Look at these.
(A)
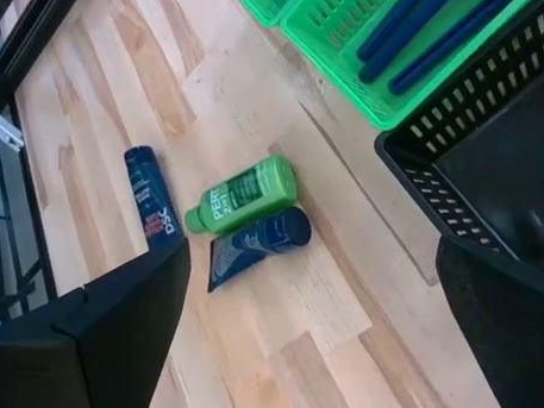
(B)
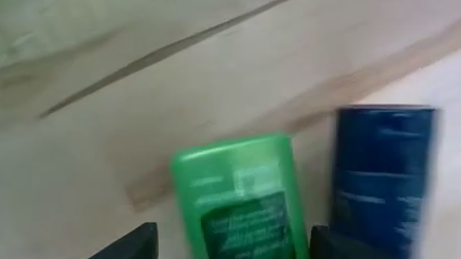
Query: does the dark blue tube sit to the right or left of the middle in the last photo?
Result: Right.
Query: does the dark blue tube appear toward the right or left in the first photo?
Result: Left.
